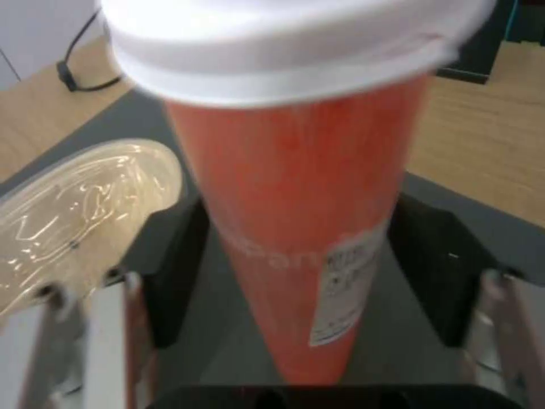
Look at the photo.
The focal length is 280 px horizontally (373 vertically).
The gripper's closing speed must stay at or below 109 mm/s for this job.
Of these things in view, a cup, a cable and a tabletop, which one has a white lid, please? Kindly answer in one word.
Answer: Cup
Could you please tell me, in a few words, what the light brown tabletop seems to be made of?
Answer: Wood or wood-look laminate
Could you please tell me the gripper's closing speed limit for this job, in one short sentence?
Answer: The gripper's closing speed limit is 109 mm/s.
depth check: point (55, 146) vs the cup seen at (300, 228), which is farther
Reply in plain English.
Answer: Point (55, 146) is further away.
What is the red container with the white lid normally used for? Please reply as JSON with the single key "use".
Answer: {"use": "holding a drink"}
How much further away from here is point (364, 334) than point (525, 302) in centimeters? No need to be exact. Reply in plain English.
Answer: Depth difference is 12 centimeters.
